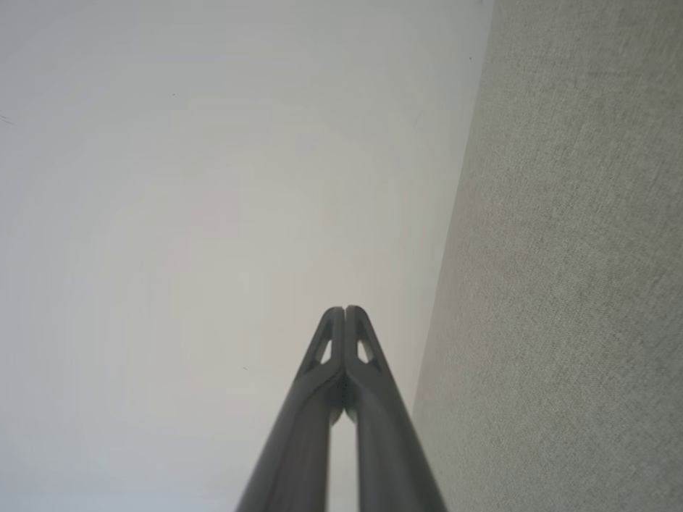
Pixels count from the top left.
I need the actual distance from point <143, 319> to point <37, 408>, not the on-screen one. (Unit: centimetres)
~31.9 centimetres
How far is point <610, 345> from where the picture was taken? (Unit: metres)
~0.155 metres
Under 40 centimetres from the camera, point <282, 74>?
no
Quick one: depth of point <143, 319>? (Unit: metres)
~0.614 metres
